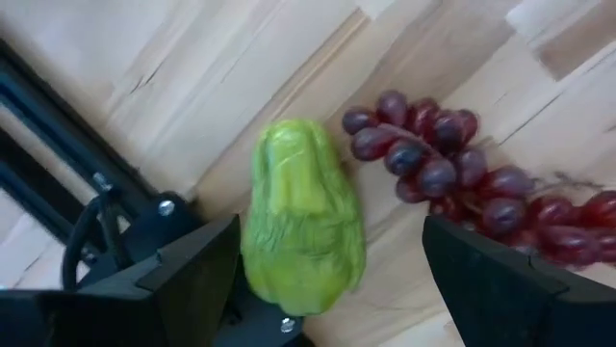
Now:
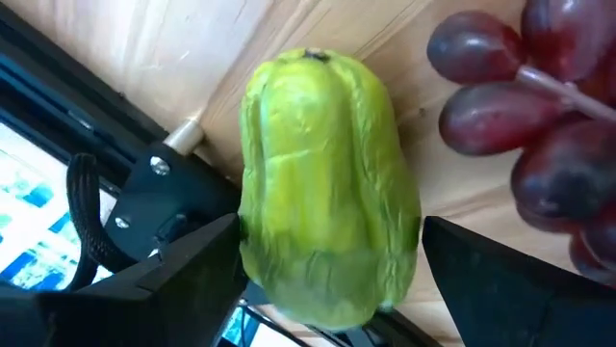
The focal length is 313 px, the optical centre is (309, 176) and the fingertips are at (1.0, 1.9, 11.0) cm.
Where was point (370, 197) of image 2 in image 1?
[330, 183]
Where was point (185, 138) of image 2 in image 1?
[186, 193]
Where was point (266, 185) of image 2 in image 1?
[271, 185]
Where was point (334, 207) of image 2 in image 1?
[312, 184]
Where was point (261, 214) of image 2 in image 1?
[267, 206]
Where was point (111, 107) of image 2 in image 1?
[129, 173]
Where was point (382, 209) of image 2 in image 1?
[338, 191]
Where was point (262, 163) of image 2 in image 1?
[268, 174]
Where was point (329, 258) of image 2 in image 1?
[313, 219]
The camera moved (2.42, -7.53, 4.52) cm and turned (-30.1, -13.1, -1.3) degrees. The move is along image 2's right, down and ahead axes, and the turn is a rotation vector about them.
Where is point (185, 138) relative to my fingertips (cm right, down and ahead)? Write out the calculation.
In image 1: (186, 193)
Lens distortion: small
With the camera's turn undone = (186, 193) rotated by (30.1, 13.1, 1.3) degrees = (257, 18)
Disparity in y = 18 - 138 = -120 px
Pixels from centre = 18 - 176 = -158 px
Depth = (focal length × move down - pixels from centre × move ahead) / disparity = (313 × (-7.53) - (-158) × 4.52) / (-120) = (-2356.89 - (-714.16)) / (-120) = -1642.73 / (-120) = 13.7 cm
Right of the camera = (x - centre x) × depth / focal length = (185 - 309) × 13.7 / 313 = -5.4 cm
Down from the camera = (y - centre y) × depth / focal length = (138 - 176) × 13.7 / 313 = -1.7 cm
Offset = (right, down, depth) - fingertips = (-5.4, -1.7, 13.7) - (1.0, 1.9, 11.0) = (-6.4, -3.6, 2.7) cm
Would closing now pinch that exact spot? no
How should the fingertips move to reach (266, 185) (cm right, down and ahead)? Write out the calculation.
In image 1: (271, 185)
Lens distortion: small
With the camera's turn undone = (271, 185) rotated by (30.1, 13.1, 1.3) degrees = (346, 6)
Disparity in y = 6 - 185 = -179 px
Pixels from centre = 6 - 176 = -170 px
Depth = (focal length × move down - pixels from centre × move ahead) / disparity = (313 × (-7.53) - (-170) × 4.52) / (-179) = (-2356.89 - (-768.4)) / (-179) = -1588.49 / (-179) = 8.9 cm
Right of the camera = (x - centre x) × depth / focal length = (266 - 309) × 8.9 / 313 = -1.2 cm
Down from the camera = (y - centre y) × depth / focal length = (185 - 176) × 8.9 / 313 = 0.3 cm
Offset = (right, down, depth) - fingertips = (-1.2, 0.3, 8.9) - (1.0, 1.9, 11.0) = (-2.2, -1.6, -2.1) cm
Would closing now pinch that exact spot? no
